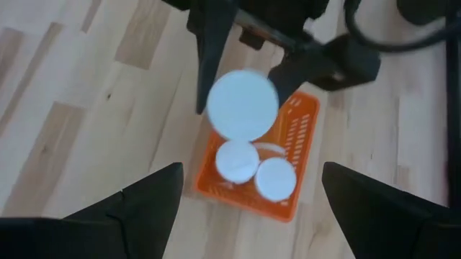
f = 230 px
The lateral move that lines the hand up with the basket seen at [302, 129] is 0.078 metres right.
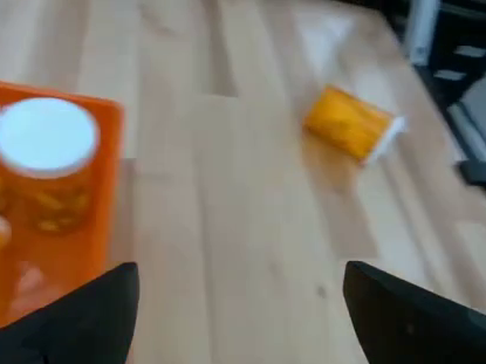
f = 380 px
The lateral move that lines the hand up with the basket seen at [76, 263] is 0.087 metres left.
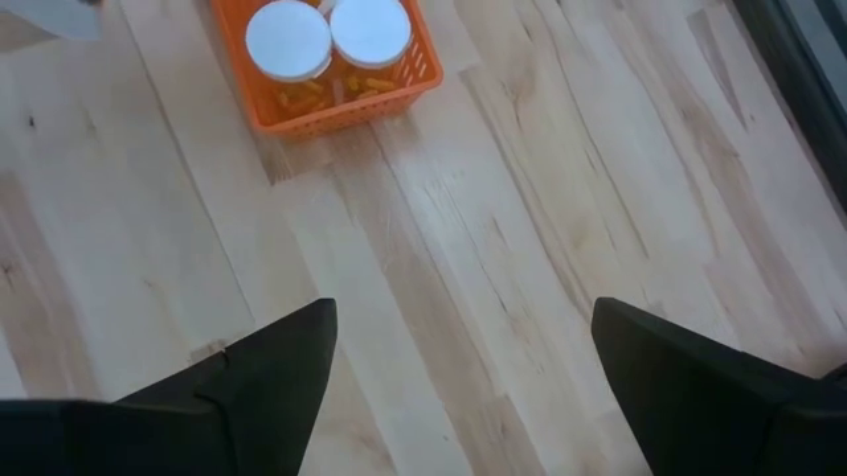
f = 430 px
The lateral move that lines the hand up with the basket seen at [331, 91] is 0.072 metres left.
